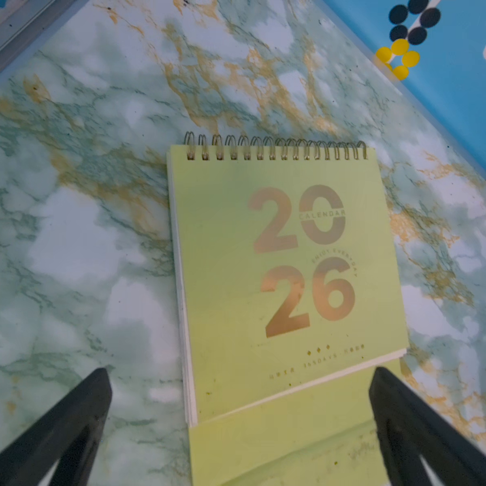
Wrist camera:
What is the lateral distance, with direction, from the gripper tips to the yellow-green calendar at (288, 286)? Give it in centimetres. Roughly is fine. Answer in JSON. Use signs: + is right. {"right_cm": 3}
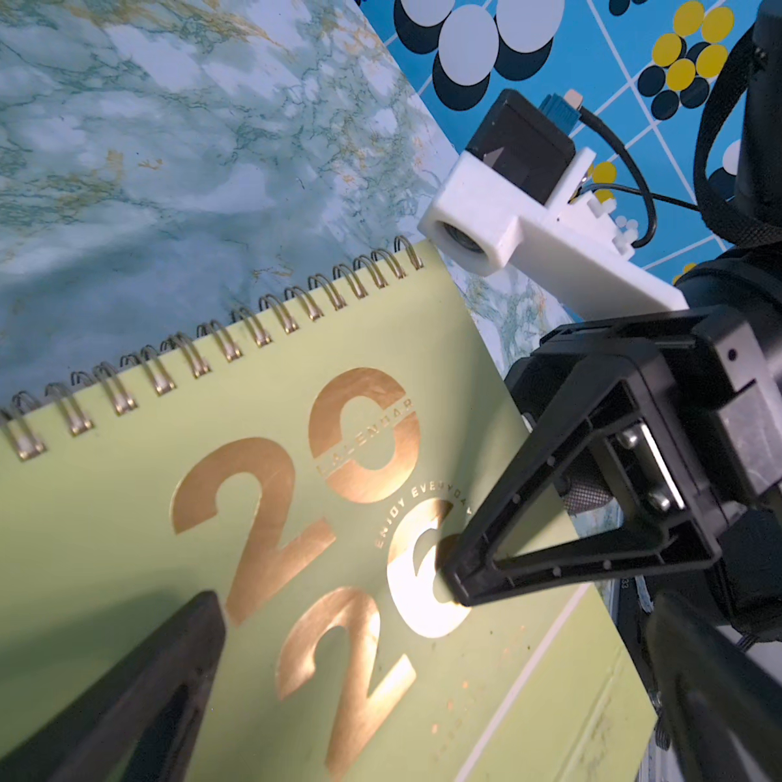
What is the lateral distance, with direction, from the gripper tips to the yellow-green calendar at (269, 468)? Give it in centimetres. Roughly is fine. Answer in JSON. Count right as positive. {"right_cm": -4}
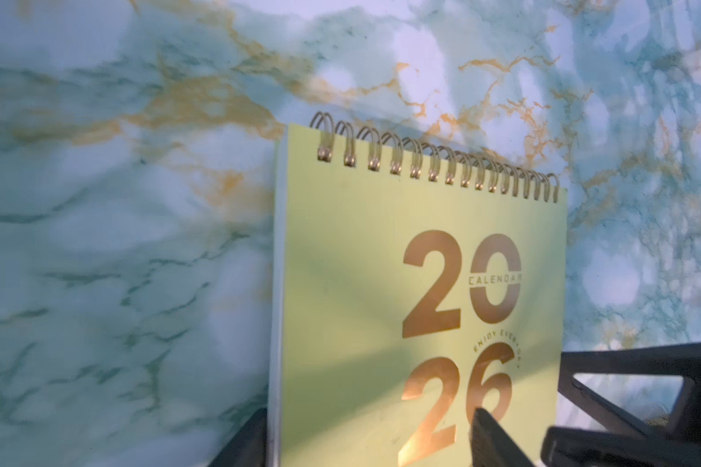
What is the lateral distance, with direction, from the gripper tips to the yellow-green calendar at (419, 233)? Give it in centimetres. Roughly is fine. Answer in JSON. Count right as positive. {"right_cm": 2}
